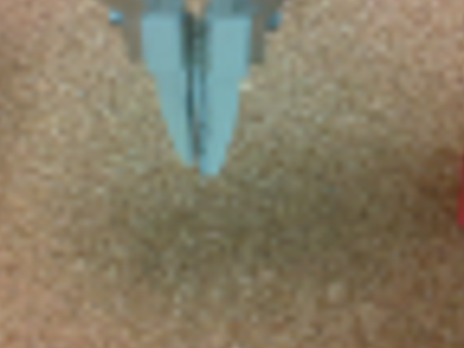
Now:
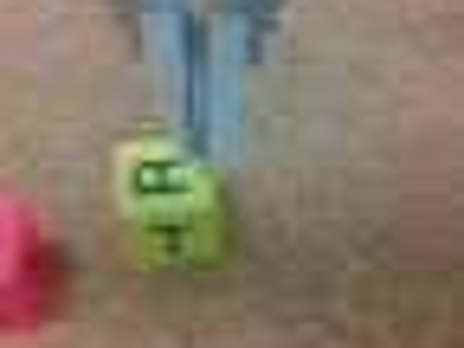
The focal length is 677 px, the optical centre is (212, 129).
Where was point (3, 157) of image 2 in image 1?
out of view
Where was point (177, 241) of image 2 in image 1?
out of view
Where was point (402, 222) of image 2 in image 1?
out of view
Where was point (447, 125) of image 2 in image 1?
out of view
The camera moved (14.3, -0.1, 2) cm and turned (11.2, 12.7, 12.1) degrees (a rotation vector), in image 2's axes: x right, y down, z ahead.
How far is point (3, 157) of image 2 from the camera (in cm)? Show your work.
Match in image 1: out of view, so can't triangulate
Depth by eye: about 29.4 cm
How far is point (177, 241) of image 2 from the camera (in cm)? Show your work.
Match in image 1: out of view, so can't triangulate
Depth by eye: about 24.8 cm
